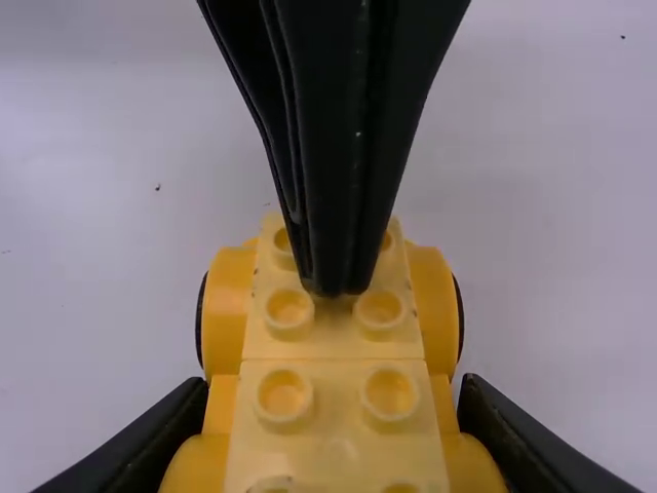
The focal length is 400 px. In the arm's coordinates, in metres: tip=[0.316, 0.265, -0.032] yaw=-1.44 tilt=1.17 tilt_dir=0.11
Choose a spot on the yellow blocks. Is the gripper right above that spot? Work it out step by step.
Yellow blocks: at (333, 328)
Going straight down, the gripper lands at: (332, 398)
Gap right in the picture ≈ -0.001 m
Gap up in the picture ≈ 0.000 m
Picture right, in the arm's axes = (cos(yaw), sin(yaw)) = (cos(-1.44), sin(-1.44)) = (0.130, -0.991)
Picture up, in the arm's axes = (-sin(yaw), cos(yaw)) = (0.991, 0.130)
Move = gap right × picture right + gap up × picture up = -0.001 × (0.130, -0.991) + 0.000 × (0.991, 0.130) = (0.000, 0.001) m
New position = tip + move = (0.316, 0.265) + (0.000, 0.001) = (0.316, 0.266) m
Distance to move = √(0.000² + 0.001²) = 0.001 m
Lined up (within 0.02 m)? 0.001 < 0.02, so yes
